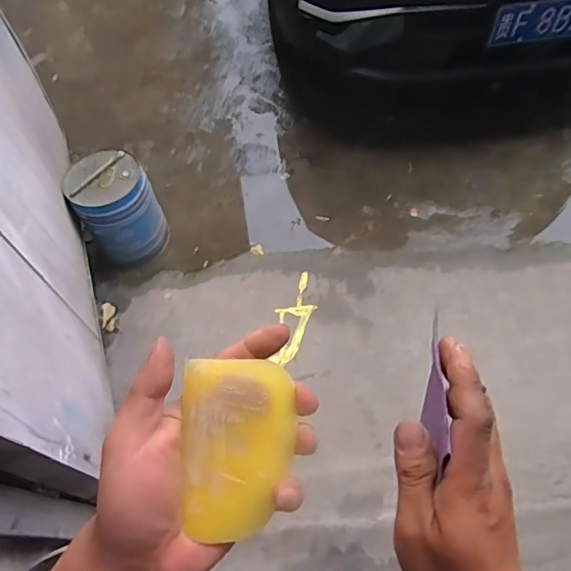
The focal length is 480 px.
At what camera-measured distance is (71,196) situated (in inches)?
62.02

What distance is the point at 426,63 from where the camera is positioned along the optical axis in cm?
183.0

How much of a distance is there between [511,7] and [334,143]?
2.619 feet

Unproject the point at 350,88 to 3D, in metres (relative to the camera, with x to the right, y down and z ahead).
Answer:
(0.273, -0.822, 2.026)

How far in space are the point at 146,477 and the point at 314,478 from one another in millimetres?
1071

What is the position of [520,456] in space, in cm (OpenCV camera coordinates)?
(63.0, 46.0, 130.3)

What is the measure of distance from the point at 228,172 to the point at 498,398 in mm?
1345

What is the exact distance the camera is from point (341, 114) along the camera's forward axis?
207.6 cm

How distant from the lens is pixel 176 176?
2033 millimetres

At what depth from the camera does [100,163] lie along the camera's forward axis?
1.628 meters

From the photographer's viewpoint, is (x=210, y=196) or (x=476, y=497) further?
(x=210, y=196)

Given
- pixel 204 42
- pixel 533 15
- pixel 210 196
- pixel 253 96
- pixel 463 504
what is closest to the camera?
pixel 463 504

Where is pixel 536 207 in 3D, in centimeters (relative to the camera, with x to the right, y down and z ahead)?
(98.4, -30.6, 189.8)

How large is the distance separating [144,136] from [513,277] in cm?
164.6

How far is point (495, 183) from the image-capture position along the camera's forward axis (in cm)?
197.2

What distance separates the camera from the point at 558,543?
119.0cm

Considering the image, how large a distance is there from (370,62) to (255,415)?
1951mm

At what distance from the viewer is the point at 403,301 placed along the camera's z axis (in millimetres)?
1646

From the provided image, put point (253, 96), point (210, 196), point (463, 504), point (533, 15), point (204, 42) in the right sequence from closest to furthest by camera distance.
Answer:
1. point (463, 504)
2. point (533, 15)
3. point (210, 196)
4. point (253, 96)
5. point (204, 42)

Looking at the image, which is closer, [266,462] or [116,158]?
[266,462]

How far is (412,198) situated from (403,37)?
58.8cm

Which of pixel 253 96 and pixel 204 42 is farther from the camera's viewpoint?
pixel 204 42

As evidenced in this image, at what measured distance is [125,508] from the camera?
0.239 meters
